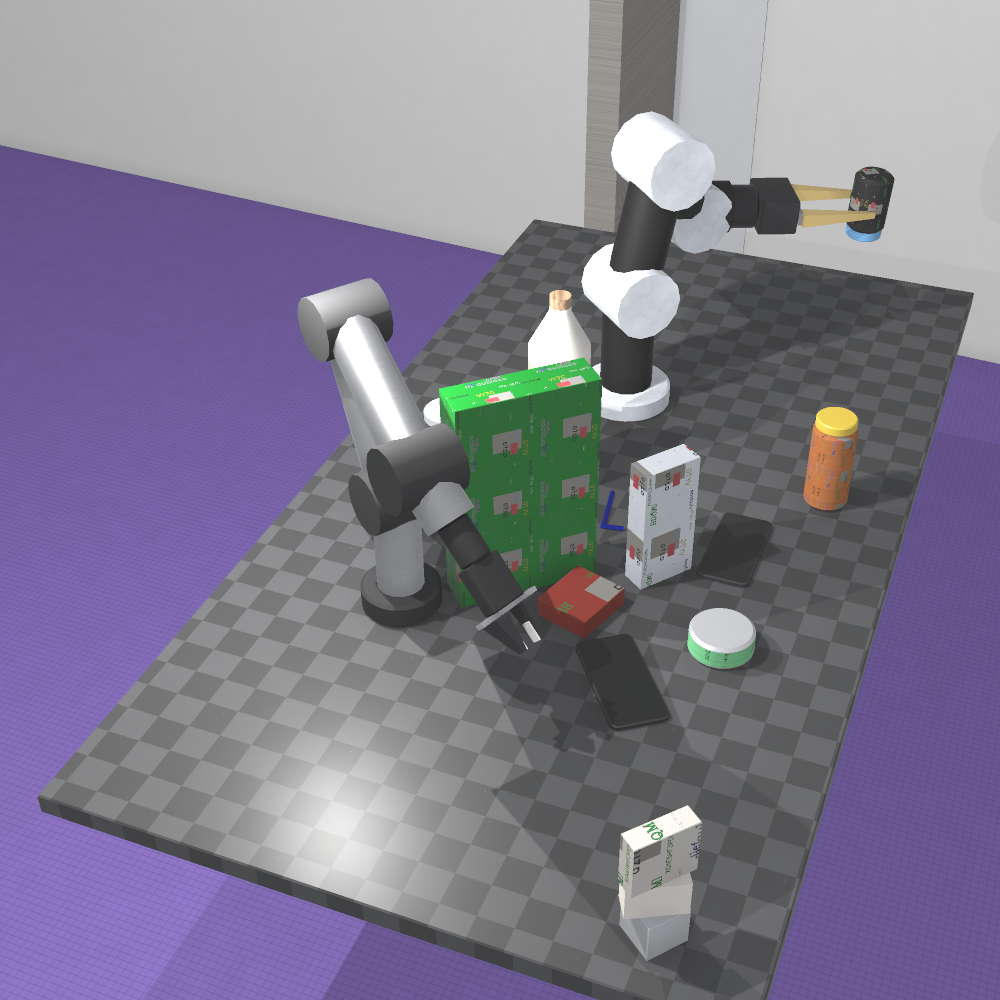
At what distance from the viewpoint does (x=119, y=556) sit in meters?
3.42

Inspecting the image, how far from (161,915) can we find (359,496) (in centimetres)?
115.0

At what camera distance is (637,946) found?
1510mm

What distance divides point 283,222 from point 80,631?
2.03 m

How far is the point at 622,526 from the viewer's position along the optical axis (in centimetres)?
207.6

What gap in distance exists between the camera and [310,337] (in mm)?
1792

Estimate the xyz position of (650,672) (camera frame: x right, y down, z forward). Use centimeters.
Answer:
(19.0, 21.8, 184.4)

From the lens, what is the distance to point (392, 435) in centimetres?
165.4

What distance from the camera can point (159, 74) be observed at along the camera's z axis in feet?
15.92

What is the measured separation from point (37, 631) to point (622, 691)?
183.1 centimetres

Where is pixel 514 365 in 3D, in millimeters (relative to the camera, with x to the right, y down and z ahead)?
(24, -225, 2442)

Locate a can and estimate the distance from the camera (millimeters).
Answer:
(721, 638), 1842 millimeters

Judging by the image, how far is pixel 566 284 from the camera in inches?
105.02

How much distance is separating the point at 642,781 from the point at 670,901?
0.787 feet

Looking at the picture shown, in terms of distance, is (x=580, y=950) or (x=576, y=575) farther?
(x=576, y=575)

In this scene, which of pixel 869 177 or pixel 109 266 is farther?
pixel 109 266

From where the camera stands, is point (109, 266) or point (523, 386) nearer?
point (523, 386)

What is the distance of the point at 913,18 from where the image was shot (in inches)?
144.25
